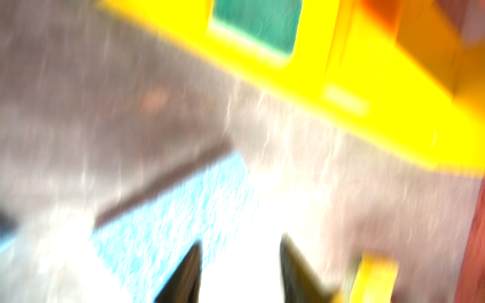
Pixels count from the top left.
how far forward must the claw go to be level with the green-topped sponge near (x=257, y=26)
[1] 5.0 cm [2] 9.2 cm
2
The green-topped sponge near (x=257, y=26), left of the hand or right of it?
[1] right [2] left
1
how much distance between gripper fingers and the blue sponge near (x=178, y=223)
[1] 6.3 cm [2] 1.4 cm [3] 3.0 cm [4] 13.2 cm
1
